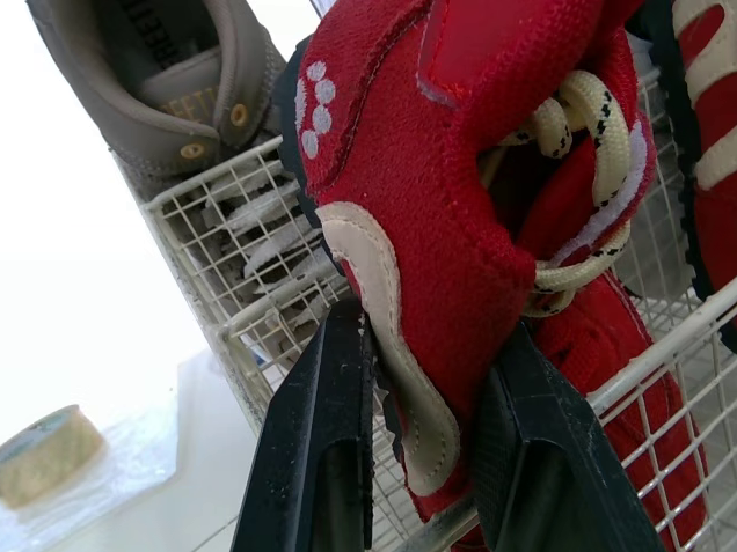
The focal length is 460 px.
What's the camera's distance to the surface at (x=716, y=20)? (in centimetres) Somewhere near 14.3 centimetres.
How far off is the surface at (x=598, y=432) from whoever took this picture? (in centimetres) 6.1 centimetres, roughly.
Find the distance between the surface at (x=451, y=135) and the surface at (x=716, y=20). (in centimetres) About 14.4 centimetres, straight-line.
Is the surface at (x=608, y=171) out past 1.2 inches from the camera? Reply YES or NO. YES
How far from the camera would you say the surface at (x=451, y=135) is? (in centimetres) Estimated at 6.1 centimetres.
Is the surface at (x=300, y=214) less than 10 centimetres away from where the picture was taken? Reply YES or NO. NO
